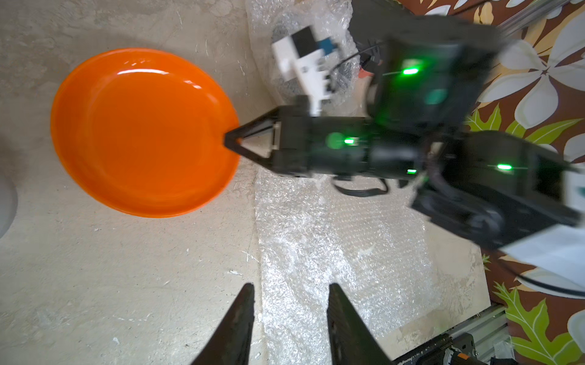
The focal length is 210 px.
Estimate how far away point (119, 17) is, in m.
0.269
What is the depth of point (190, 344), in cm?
24.4
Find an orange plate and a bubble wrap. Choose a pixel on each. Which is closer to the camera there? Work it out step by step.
Orange plate: at (143, 116), depth ≈ 24.7 cm
Bubble wrap: at (332, 237), depth ≈ 36.0 cm
Compare the depths: 24.7 < 36.0
Closer: orange plate
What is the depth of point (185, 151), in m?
0.262
